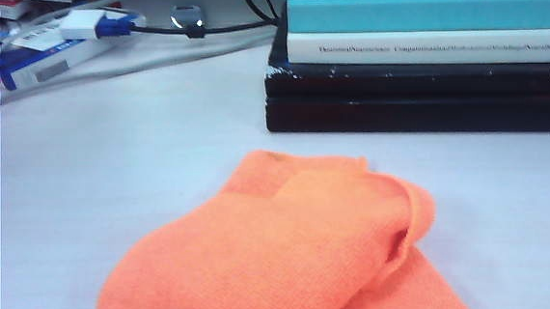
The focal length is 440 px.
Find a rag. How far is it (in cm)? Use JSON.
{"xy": [300, 301], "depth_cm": 19.1}
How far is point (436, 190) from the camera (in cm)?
31.6
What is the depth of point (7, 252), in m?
0.28
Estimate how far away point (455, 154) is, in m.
0.35
